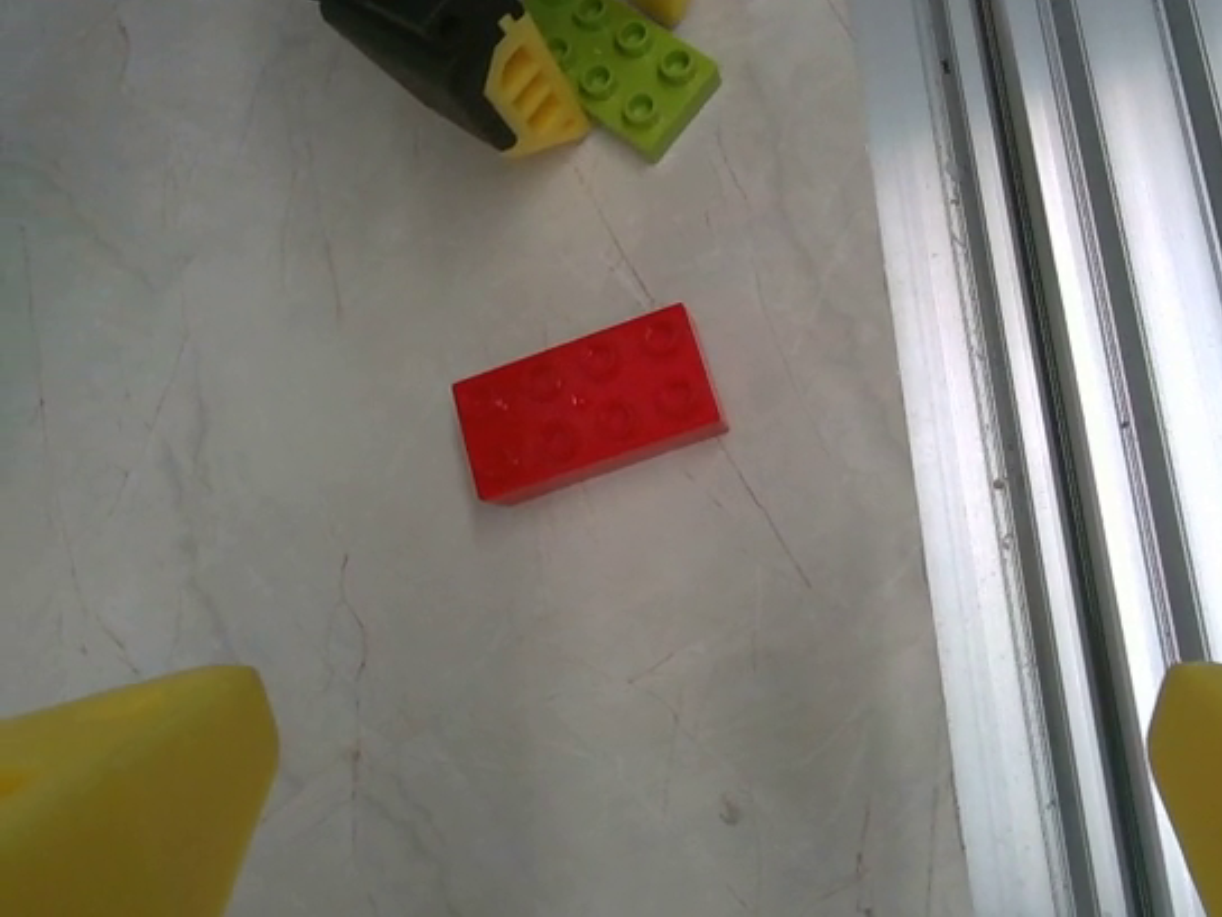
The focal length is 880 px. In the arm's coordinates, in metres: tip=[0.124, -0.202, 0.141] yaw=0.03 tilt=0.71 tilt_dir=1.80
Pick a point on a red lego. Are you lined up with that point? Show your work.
Red lego: pixel (611, 400)
Where the gripper would land if it went straight down: (797, 646)
Gap right in the image ≈ -0.043 m
Gap up in the image ≈ 0.060 m
Image right, in the arm's axes = (cos(yaw), sin(yaw)) = (cos(0.03), sin(0.03)) = (1.000, 0.030)
Image up, in the arm's axes = (-sin(yaw), cos(yaw)) = (-0.030, 1.000)
Move = gap right × image right + gap up × image up = -0.043 × (1.000, 0.030) + 0.060 × (-0.030, 1.000) = (-0.045, 0.059) m
New position = tip + move = (0.124, -0.202) + (-0.045, 0.059) = (0.079, -0.143) m
Distance to move = √((-0.045)² + 0.059²) = 0.074 m
Lined up (within 0.02 m)? 0.074 ≥ 0.02, so no
